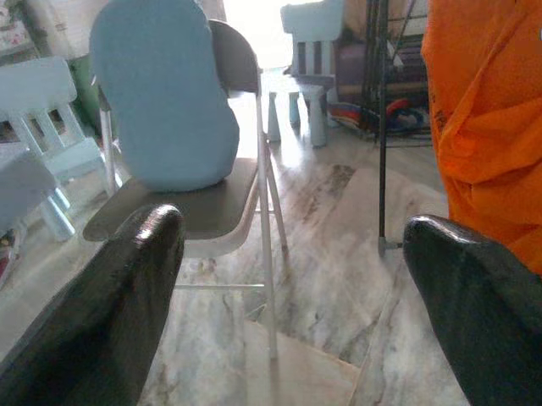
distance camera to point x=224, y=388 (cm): 84.9
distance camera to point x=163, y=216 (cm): 9.0
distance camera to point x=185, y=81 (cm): 77.7
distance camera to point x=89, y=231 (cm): 75.9
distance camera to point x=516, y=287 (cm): 6.4
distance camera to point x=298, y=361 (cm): 88.0
